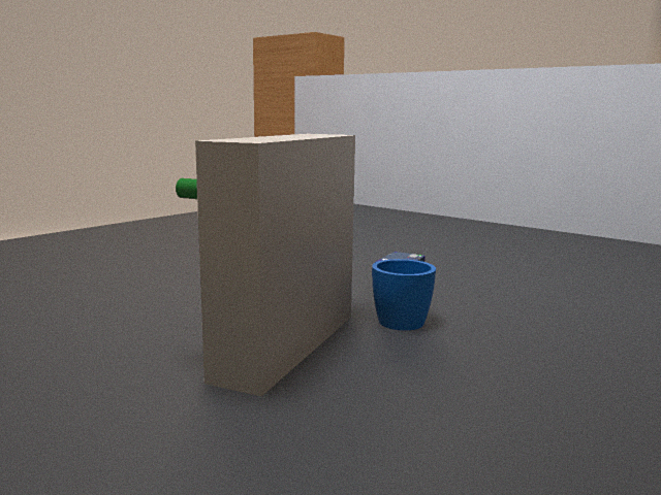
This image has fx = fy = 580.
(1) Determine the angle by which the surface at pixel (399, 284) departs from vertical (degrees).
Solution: 2 degrees.
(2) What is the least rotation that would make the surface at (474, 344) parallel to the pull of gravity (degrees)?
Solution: 90 degrees.
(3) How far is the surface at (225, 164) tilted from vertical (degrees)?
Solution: 0 degrees.
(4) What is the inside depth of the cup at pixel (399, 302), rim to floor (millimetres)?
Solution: 54 mm.
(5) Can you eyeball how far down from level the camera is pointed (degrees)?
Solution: 13 degrees.
